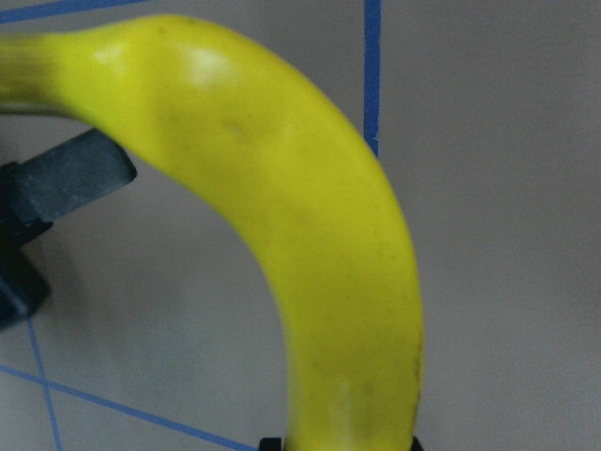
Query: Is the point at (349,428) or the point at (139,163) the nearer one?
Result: The point at (349,428)
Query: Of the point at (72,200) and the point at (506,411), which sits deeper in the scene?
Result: The point at (506,411)
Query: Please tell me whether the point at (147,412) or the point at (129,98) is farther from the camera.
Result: The point at (147,412)
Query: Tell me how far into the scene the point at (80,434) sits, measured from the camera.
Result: 20.7 inches
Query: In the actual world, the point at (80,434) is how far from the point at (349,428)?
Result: 21.8 inches
